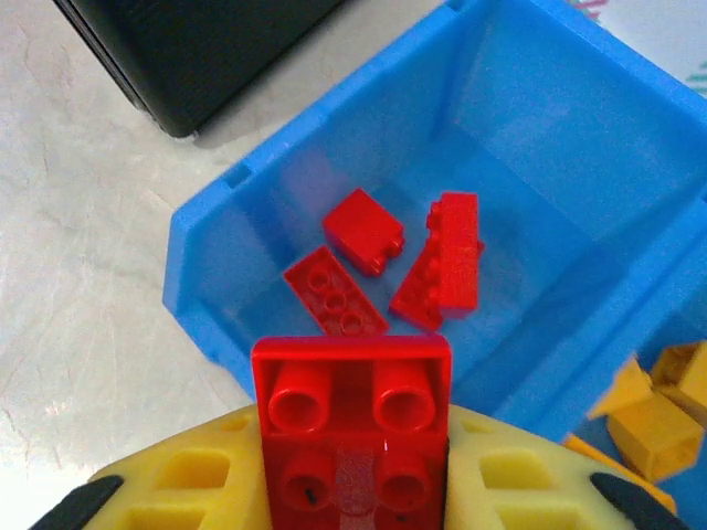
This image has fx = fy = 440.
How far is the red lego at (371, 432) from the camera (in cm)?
7.6
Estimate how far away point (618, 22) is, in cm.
34.2
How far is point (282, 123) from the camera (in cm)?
31.9
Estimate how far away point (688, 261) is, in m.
0.16
